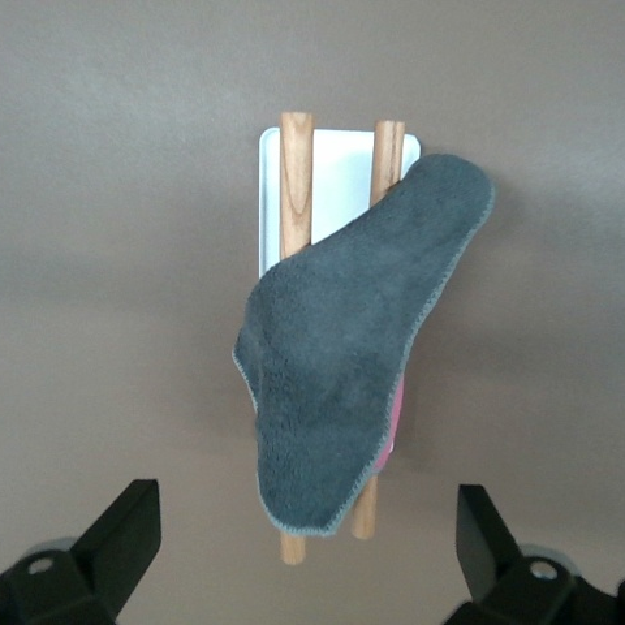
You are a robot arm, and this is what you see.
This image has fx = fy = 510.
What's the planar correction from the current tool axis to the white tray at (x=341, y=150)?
right: 10 mm, up: 159 mm
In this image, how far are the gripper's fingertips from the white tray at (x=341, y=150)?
248 mm
